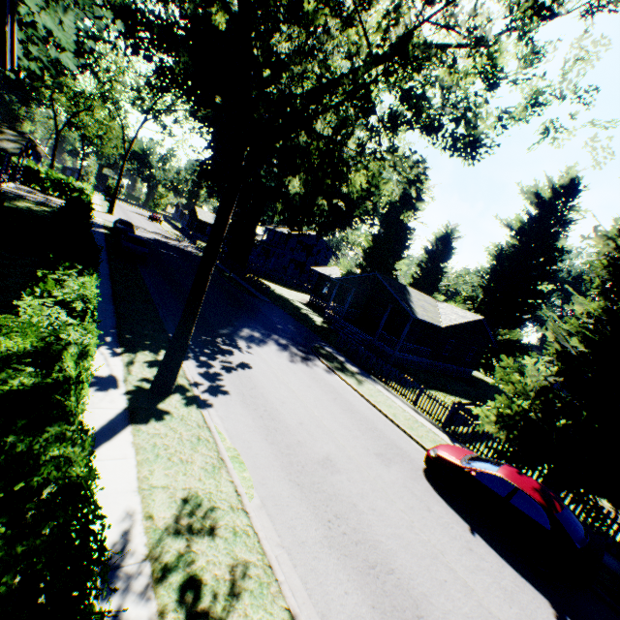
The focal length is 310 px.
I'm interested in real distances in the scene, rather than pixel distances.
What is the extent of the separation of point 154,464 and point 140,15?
103 feet

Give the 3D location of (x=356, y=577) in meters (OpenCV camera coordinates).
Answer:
(0.91, 5.28, 6.11)

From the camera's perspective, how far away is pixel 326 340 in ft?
81.3

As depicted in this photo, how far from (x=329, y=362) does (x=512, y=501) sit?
440 inches

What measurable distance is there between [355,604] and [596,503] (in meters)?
10.6

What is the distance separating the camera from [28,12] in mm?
8828

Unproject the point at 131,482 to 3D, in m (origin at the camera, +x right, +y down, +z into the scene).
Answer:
(-3.47, 3.36, 6.02)

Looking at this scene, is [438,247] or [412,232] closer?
[412,232]

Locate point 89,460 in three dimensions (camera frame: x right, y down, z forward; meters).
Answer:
(-3.01, 2.06, 4.23)

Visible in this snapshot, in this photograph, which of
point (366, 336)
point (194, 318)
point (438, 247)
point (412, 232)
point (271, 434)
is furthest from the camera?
point (438, 247)

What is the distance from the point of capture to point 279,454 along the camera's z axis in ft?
28.9

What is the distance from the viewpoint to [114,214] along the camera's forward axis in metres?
50.3

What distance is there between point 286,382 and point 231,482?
6.90 metres

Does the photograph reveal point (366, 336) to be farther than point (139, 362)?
Yes

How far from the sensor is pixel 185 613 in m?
4.41

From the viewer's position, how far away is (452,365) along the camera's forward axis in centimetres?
3180

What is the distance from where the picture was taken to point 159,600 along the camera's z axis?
14.6 ft

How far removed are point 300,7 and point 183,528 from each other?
13.0 meters

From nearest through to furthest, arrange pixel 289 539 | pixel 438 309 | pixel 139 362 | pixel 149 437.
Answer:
pixel 289 539, pixel 149 437, pixel 139 362, pixel 438 309

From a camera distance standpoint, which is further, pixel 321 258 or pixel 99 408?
pixel 321 258

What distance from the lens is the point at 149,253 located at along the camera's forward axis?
3052 centimetres

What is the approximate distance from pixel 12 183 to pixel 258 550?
50832 millimetres

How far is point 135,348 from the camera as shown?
1112 cm
